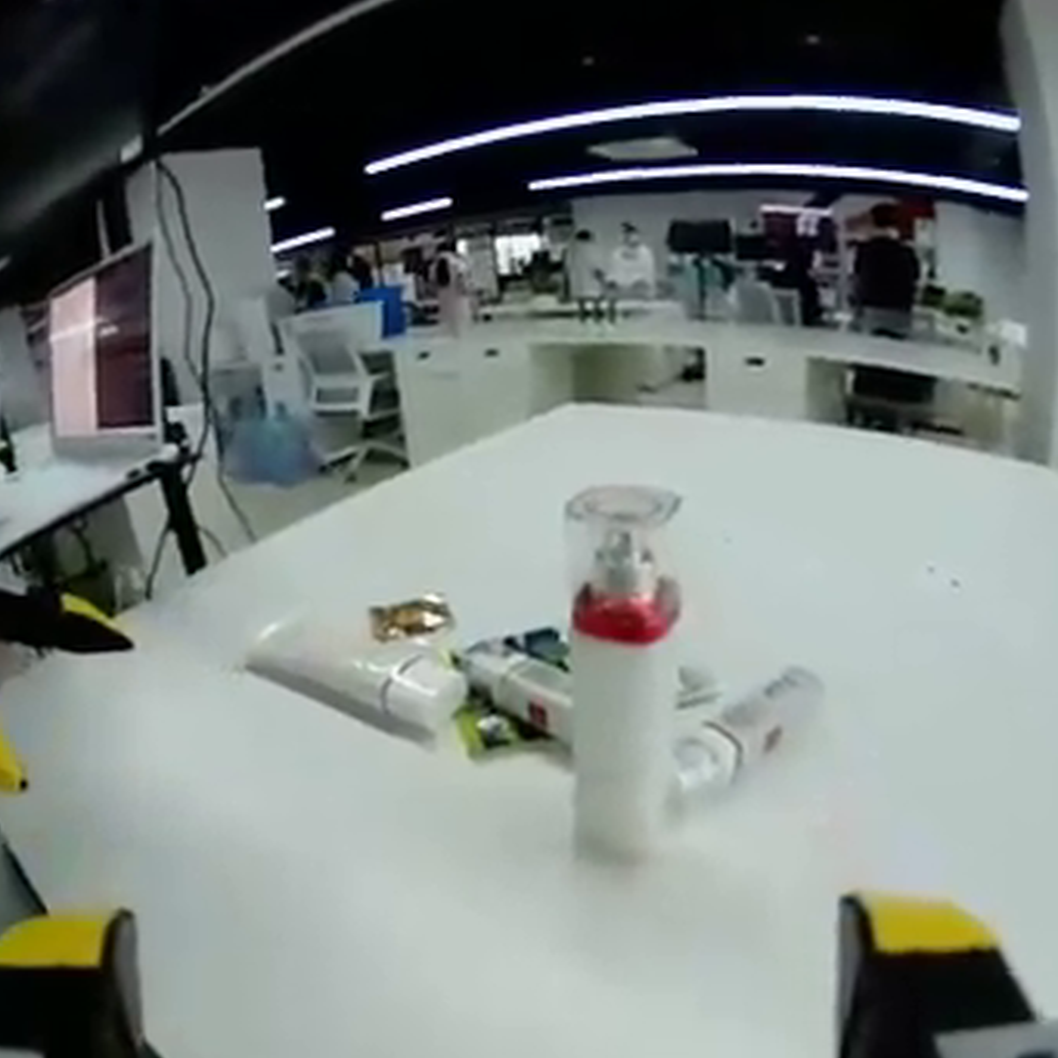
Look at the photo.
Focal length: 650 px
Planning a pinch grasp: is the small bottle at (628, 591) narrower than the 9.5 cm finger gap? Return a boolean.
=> true
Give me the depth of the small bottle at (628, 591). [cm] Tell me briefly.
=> The estimated depth of the small bottle at (628, 591) from the camera is 23.3 cm.
